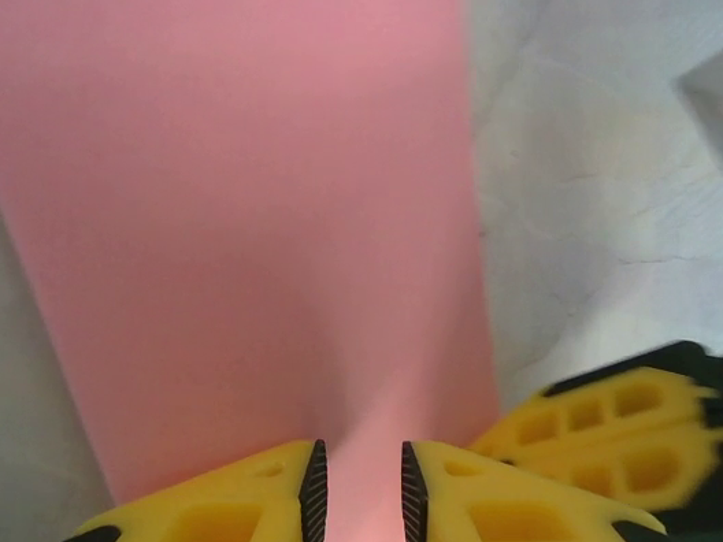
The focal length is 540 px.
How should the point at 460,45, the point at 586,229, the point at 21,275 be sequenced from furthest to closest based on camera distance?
1. the point at 586,229
2. the point at 460,45
3. the point at 21,275

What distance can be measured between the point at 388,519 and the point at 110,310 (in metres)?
0.08

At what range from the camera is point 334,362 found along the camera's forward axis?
0.10 m

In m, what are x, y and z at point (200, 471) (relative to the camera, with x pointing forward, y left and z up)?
(0.089, 0.027, -0.033)

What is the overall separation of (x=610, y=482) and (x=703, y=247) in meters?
0.20

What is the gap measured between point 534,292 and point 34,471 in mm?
126

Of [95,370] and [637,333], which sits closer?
[95,370]

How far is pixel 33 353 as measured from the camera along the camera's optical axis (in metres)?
0.07

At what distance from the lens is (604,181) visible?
6.86 inches

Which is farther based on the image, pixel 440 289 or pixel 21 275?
pixel 440 289

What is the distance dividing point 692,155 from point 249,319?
219 mm

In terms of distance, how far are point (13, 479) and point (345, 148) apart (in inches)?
2.84

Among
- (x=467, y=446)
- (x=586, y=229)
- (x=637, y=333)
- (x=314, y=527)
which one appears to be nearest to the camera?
(x=314, y=527)

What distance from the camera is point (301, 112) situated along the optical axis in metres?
0.09

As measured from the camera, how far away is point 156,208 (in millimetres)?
77

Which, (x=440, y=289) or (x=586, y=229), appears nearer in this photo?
(x=440, y=289)

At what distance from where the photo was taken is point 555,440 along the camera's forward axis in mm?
123

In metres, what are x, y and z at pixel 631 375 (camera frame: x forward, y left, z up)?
(0.127, -0.064, -0.025)

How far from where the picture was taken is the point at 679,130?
21.4cm

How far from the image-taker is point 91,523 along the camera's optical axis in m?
0.06

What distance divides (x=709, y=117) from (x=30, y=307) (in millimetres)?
117

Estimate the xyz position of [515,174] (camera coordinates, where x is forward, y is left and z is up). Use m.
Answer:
(0.139, -0.040, 0.025)

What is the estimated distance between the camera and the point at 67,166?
2.71 inches
